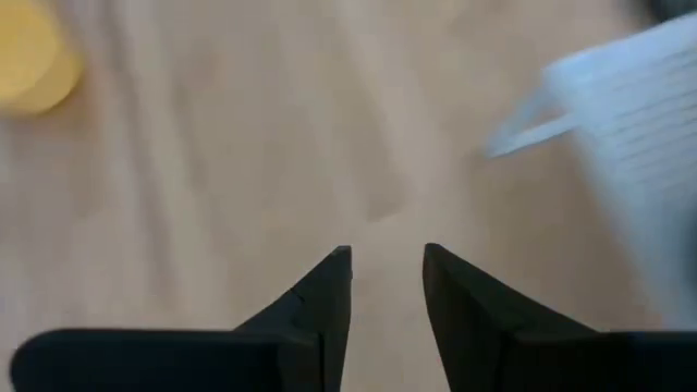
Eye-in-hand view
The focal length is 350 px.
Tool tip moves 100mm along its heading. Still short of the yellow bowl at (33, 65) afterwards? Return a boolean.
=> True
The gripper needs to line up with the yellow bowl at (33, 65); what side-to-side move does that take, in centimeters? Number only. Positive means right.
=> -32.9
